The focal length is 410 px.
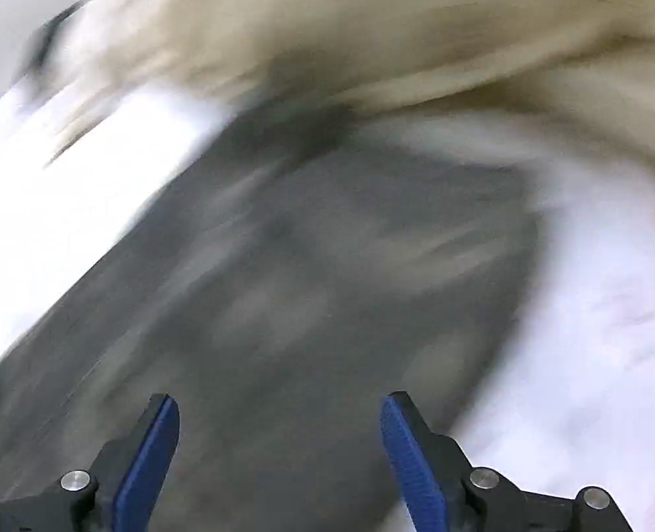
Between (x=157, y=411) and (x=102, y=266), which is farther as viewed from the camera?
(x=102, y=266)

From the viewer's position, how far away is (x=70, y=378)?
0.721ft

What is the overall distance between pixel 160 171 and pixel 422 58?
0.779 feet

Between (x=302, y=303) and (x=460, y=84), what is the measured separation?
18.1 cm

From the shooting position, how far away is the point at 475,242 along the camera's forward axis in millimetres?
219

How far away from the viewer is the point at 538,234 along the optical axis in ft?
0.69

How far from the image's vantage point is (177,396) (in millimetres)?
200

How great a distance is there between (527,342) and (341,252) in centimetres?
11.5

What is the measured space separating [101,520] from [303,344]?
6.01 inches

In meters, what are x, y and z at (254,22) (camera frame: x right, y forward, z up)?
(-0.047, 0.251, 0.176)

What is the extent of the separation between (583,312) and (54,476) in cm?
31.3

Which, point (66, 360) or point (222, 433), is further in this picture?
point (66, 360)

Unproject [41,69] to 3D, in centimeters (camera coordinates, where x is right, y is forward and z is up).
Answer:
(-62.0, 66.6, 46.5)

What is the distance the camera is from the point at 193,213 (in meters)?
0.29

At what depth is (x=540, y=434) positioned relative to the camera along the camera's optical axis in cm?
15.3

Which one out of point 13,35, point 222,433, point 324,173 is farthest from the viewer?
point 13,35

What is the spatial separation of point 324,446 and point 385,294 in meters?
0.08

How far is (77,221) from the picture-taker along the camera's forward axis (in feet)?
1.07

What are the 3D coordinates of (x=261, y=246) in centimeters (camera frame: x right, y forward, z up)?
(-4.1, 25.1, 1.3)

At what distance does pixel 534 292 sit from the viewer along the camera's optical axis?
0.633 feet

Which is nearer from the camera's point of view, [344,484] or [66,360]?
[344,484]

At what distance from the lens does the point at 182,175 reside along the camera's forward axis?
32.0 centimetres

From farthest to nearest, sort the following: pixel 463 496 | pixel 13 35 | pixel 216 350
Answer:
pixel 13 35, pixel 216 350, pixel 463 496
